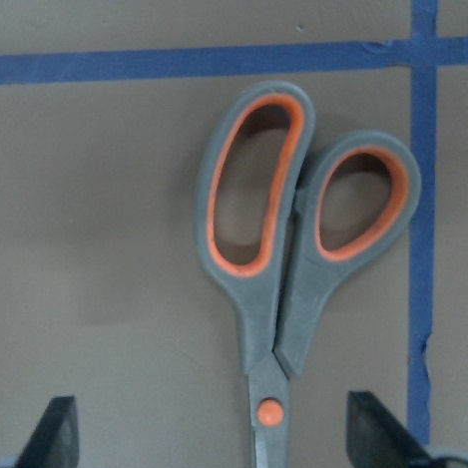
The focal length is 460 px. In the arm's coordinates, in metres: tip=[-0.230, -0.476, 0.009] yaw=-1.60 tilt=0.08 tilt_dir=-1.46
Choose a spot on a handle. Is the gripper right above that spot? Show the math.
Handle: pixel (250, 283)
Spot straight below the gripper: (200, 382)
Gap right in the image ≈ 0.017 m
Gap up in the image ≈ 0.042 m
Image right, in the arm's axes = (cos(yaw), sin(yaw)) = (cos(-1.60), sin(-1.60)) = (-0.029, -1.000)
Image up, in the arm's axes = (-sin(yaw), cos(yaw)) = (1.000, -0.029)
Move = gap right * image right + gap up * image up = 0.017 * (-0.029, -1.000) + 0.042 * (1.000, -0.029) = (0.042, -0.018) m
Goal = tip + move = (-0.230, -0.476) + (0.042, -0.018) = (-0.188, -0.494) m
Distance to move = sqrt(0.042^2 + (-0.018)^2) = 0.046 m
Lined up (within 0.02 m)? 0.046 >= 0.02, so no
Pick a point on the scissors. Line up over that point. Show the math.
Scissors: pixel (277, 314)
Spot straight below the gripper: (200, 382)
Gap right in the image ≈ 0.028 m
Gap up in the image ≈ 0.028 m
Image right, in the arm's axes = (cos(yaw), sin(yaw)) = (cos(-1.60), sin(-1.60)) = (-0.029, -1.000)
Image up, in the arm's axes = (-sin(yaw), cos(yaw)) = (1.000, -0.029)
Move = gap right * image right + gap up * image up = 0.028 * (-0.029, -1.000) + 0.028 * (1.000, -0.029) = (0.027, -0.029) m
Goal = tip + move = (-0.230, -0.476) + (0.027, -0.029) = (-0.203, -0.505) m
Distance to move = sqrt(0.027^2 + (-0.029)^2) = 0.040 m
Lined up already (within 0.02 m)? 0.040 >= 0.02, so no
